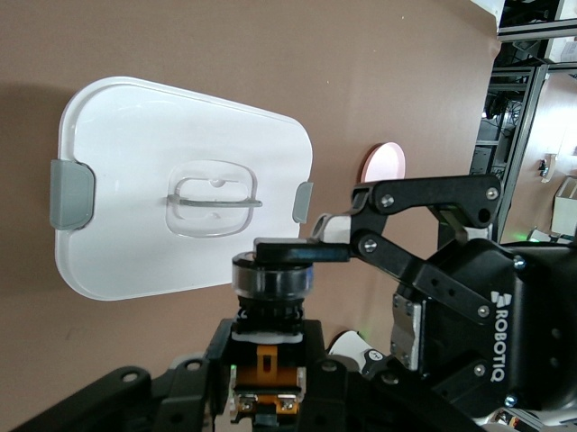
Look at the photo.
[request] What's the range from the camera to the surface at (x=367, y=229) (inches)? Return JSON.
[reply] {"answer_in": 6.6}
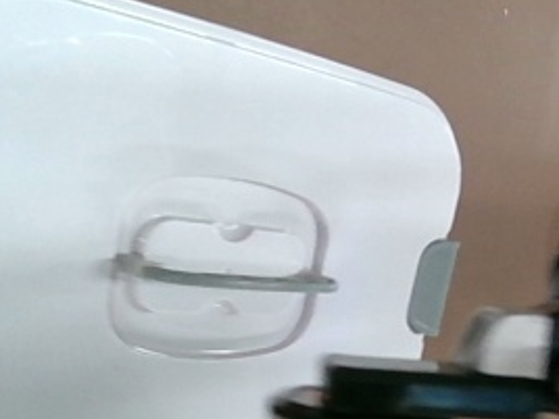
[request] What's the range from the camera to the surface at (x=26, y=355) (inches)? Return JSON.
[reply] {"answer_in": 15.3}
